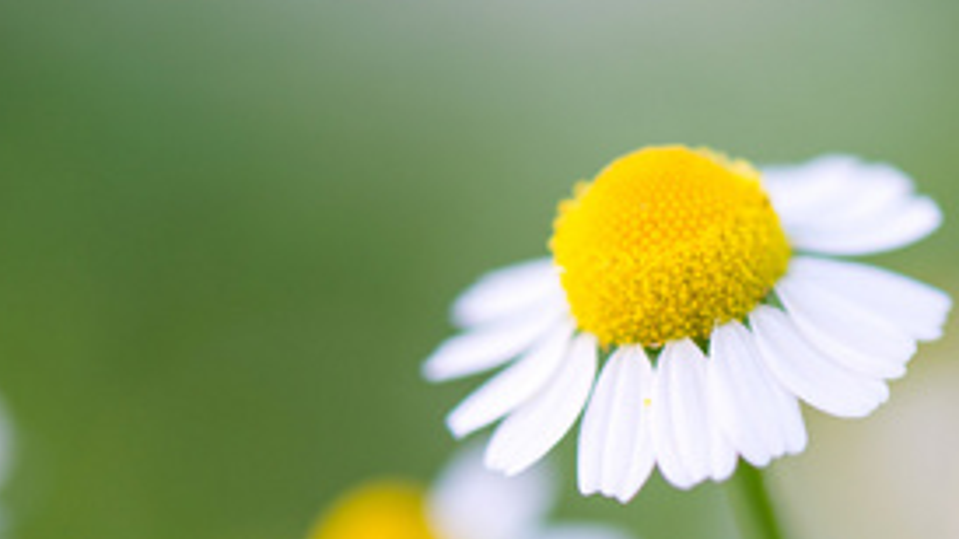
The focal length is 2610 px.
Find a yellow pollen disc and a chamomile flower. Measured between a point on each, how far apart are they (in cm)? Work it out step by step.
Yellow pollen disc: at (666, 246), depth ≈ 9.8 cm
Chamomile flower: at (691, 316), depth ≈ 9.8 cm
Difference in the image plane ≈ 0.3 cm
Depth difference = 9.8 - 9.8 = 0.0 cm
Distance = √(difference in the image plane² + depth difference²) = √(0.3² + 0.0²) = 0.3 cm
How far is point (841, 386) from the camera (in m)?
0.09
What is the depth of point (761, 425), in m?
0.09
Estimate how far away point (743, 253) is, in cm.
9.9
